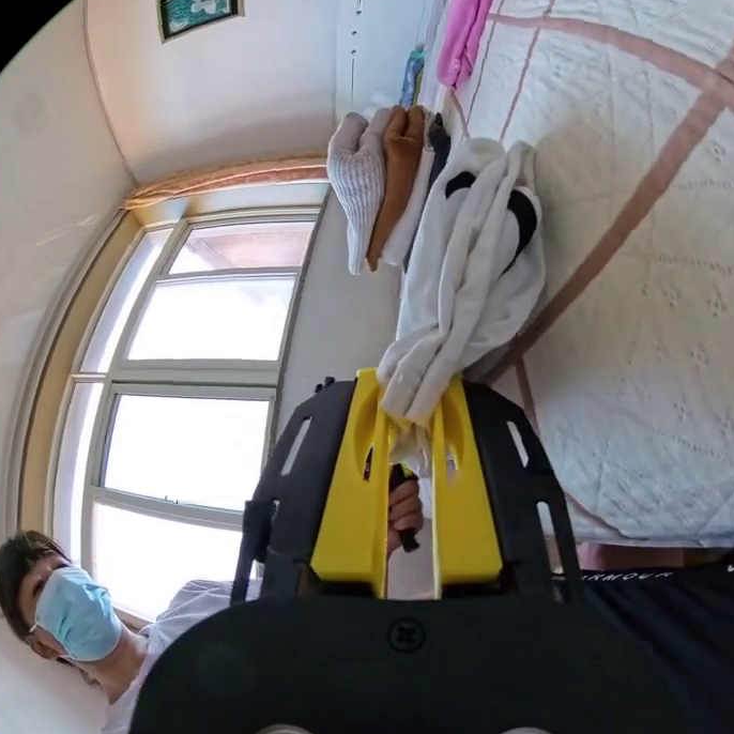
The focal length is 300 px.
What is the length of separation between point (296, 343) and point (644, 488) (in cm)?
143.8

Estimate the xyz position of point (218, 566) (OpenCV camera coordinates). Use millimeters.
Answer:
(-787, 950, 1194)

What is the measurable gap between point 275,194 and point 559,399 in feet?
8.195

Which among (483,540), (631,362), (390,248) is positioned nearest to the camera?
(483,540)

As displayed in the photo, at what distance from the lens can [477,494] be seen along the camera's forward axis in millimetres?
67

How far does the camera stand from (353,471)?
0.256ft

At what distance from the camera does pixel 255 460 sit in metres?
1.424

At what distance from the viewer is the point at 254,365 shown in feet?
5.172

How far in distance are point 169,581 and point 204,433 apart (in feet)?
2.750

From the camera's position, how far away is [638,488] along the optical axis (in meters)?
0.090

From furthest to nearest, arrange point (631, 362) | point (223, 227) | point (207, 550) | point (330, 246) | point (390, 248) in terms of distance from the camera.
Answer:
point (223, 227), point (330, 246), point (207, 550), point (390, 248), point (631, 362)

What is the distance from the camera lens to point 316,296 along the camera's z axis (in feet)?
5.088

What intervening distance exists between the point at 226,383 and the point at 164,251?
1.397 metres

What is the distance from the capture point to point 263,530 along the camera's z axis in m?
0.066

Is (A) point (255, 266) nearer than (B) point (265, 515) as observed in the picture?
No

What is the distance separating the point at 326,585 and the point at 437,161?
24.86 inches

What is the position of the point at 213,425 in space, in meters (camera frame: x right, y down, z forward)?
(-0.844, 0.288, 1.510)

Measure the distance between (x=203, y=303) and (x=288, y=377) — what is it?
3.215 feet

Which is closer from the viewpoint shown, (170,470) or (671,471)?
(671,471)

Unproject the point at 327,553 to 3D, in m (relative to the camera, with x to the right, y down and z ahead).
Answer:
(-0.010, 0.041, 0.059)

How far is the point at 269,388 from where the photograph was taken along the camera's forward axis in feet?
5.008

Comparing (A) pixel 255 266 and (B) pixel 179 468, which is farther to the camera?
(A) pixel 255 266

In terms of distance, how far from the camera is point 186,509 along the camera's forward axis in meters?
1.286
